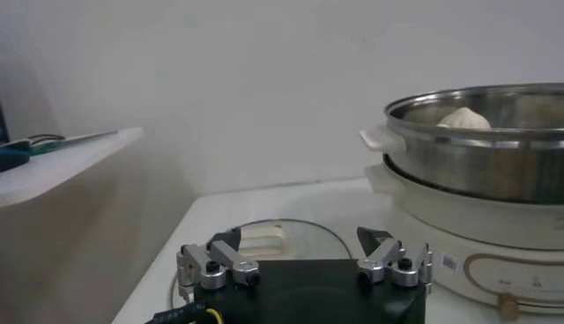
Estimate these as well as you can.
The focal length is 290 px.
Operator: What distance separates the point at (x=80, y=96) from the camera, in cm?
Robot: 67.6
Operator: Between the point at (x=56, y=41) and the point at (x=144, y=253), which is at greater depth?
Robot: point at (x=144, y=253)
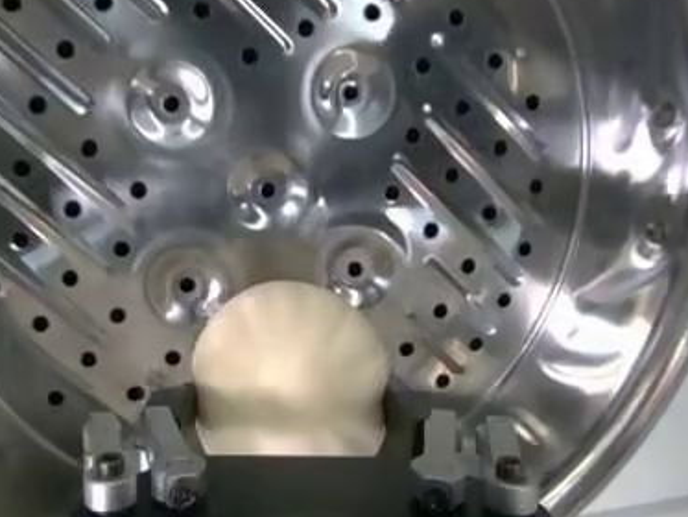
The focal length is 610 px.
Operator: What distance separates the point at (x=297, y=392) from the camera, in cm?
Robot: 21.7
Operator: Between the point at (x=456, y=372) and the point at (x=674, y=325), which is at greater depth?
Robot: point at (x=456, y=372)
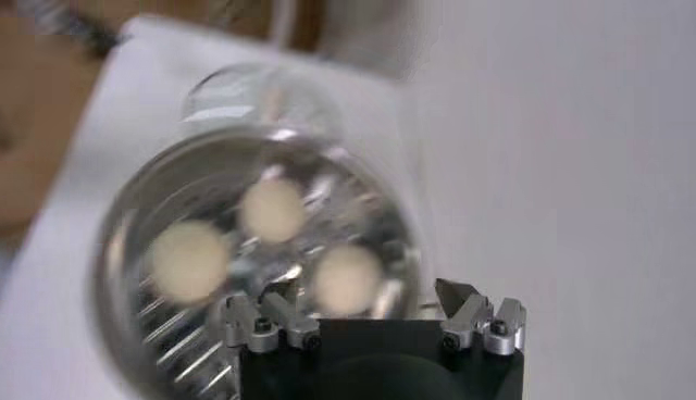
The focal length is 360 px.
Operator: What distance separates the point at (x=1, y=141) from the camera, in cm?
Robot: 120.6
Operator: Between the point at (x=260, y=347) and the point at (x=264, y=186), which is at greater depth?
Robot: point at (x=264, y=186)
